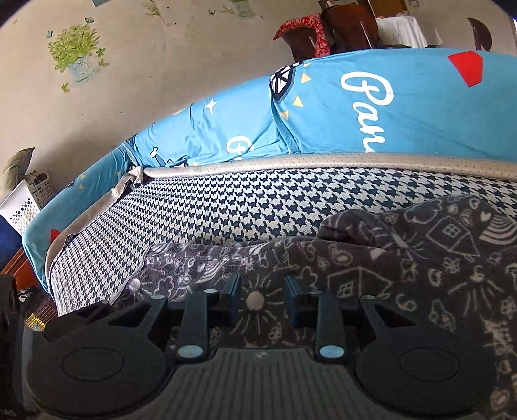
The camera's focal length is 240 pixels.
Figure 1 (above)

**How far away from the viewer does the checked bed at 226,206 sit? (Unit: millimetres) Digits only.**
401

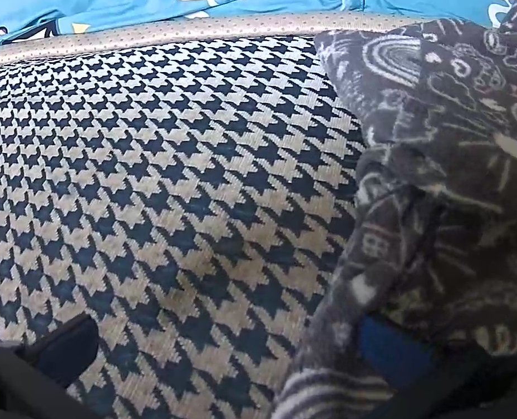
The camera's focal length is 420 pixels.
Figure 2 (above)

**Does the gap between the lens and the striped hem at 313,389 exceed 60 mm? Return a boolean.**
true

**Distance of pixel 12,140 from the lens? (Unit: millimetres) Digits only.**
295

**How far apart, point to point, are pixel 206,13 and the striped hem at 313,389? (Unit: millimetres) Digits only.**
365

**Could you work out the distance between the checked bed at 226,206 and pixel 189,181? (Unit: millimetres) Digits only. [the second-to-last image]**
219

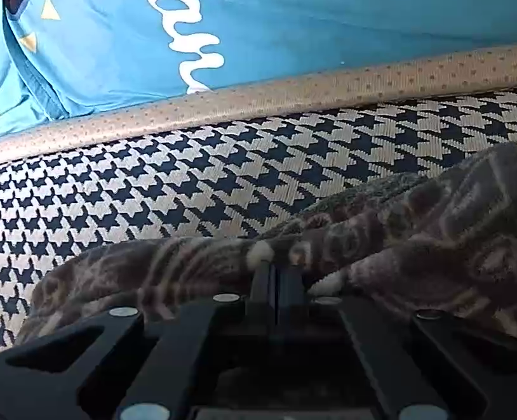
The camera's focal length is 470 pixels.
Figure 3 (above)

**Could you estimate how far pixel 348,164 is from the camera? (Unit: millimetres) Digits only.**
245

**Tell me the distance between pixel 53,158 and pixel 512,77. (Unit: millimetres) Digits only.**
347

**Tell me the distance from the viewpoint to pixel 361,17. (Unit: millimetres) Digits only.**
280

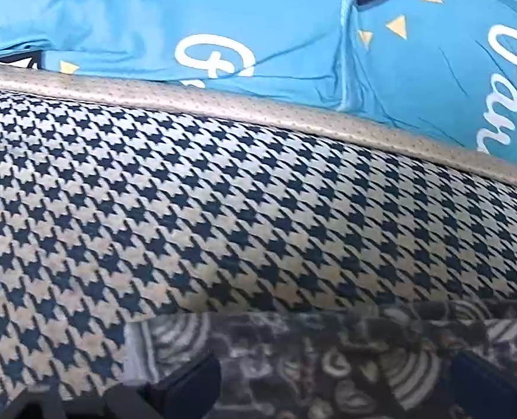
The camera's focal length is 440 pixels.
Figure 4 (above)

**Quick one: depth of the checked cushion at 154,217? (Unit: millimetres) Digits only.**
294

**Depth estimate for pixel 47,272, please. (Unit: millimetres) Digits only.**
254

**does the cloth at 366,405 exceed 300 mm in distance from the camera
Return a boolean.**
false

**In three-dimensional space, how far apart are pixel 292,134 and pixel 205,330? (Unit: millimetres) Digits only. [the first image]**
406

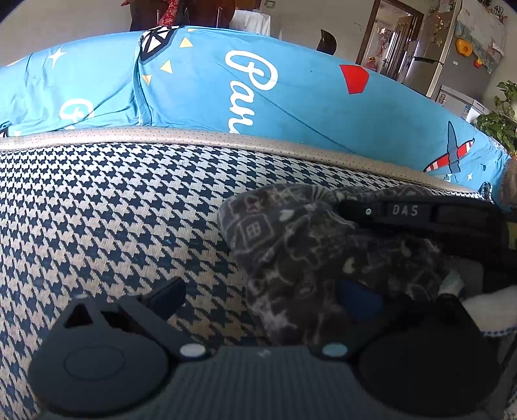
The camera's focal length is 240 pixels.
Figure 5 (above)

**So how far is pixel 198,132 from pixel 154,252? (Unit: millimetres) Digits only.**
200

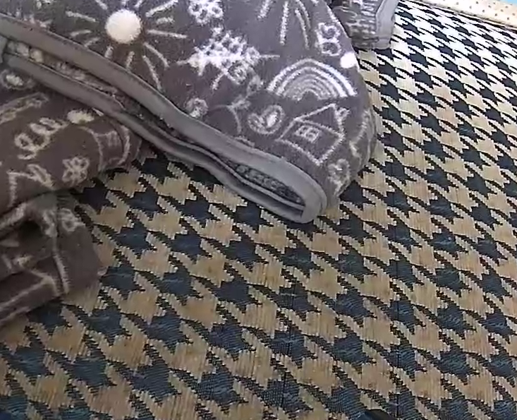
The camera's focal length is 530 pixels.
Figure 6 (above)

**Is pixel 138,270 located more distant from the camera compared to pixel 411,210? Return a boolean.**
false

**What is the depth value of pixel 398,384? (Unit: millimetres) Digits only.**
197

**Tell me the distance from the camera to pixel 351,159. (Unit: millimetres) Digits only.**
239

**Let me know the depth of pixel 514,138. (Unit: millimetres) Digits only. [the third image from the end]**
386

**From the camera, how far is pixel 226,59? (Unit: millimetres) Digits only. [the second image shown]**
322

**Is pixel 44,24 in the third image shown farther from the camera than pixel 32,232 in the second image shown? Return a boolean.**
true

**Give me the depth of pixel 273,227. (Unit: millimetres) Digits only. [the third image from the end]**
296

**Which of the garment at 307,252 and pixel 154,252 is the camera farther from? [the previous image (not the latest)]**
pixel 154,252

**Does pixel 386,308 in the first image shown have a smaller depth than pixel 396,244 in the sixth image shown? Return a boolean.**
true

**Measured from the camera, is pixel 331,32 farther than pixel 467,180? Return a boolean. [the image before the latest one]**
true

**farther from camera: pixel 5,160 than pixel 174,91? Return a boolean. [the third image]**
true

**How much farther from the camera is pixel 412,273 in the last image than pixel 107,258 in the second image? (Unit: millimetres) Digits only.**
38

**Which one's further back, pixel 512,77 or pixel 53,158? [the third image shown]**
pixel 53,158

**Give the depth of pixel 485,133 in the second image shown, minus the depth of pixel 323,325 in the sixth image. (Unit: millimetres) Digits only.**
-65

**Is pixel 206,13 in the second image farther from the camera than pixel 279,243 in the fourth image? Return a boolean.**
true

